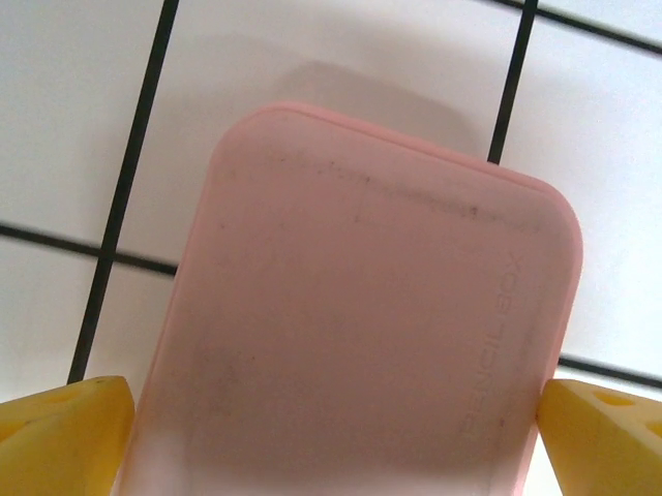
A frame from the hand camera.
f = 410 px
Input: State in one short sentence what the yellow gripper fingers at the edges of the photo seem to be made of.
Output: They seem to be made of plastic or a similar molded material.
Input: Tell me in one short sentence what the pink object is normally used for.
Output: It is normally used for storing pencils and other writing supplies.
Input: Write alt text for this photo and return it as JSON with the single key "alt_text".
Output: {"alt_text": "A pink pencil box with rounded corners on a white surface with black grid lines, between two yellow gripper fingers."}
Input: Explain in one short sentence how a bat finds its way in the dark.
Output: Most bats make high-pitched calls and listen for the echoes to sense what is around them.
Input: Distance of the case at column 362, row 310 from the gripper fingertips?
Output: 0.9 in
